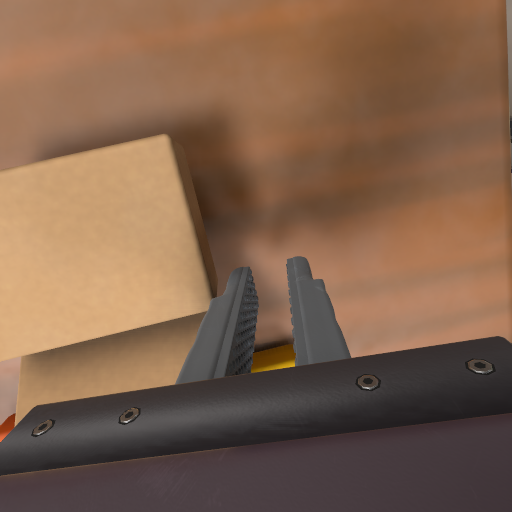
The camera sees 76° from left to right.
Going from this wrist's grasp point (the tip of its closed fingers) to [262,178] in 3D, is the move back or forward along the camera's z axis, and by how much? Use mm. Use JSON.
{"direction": "forward", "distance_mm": 46}

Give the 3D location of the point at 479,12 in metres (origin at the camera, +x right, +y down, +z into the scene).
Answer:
(0.152, -0.165, 0.220)

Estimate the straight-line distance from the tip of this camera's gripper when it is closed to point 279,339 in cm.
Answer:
9.2

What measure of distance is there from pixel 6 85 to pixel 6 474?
0.763 feet

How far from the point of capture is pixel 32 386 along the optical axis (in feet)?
0.592

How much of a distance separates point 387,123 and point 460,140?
58 mm

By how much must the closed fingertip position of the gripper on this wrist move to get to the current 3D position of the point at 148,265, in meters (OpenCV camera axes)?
(-0.063, -0.010, -0.024)

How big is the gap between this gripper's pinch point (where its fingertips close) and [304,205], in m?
0.079

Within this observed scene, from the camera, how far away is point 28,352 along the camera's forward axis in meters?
0.165

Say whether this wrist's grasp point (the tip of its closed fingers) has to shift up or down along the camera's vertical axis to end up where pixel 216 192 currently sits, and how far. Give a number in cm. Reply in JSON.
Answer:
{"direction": "up", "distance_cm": 6.0}

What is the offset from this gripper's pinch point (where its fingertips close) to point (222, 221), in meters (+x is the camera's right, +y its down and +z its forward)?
(-0.034, -0.040, 0.050)

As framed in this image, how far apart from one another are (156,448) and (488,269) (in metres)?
0.292

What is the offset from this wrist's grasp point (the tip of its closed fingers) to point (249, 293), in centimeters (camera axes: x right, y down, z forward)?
(-1.3, 0.4, -2.1)

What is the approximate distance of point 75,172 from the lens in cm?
14.8

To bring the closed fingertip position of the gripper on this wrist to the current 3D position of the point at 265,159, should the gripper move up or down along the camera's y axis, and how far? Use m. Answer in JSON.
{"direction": "up", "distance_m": 0.082}

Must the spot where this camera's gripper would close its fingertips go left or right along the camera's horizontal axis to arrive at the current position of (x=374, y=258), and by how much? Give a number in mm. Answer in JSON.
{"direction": "right", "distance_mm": 83}

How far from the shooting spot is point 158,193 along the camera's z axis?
0.505 ft

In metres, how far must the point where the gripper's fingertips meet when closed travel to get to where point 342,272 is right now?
0.089

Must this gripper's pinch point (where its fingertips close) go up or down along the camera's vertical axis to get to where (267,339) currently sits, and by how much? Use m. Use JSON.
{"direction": "down", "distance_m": 0.052}

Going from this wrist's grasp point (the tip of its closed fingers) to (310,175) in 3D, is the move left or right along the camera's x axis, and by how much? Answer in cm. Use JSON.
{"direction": "right", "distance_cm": 3.0}
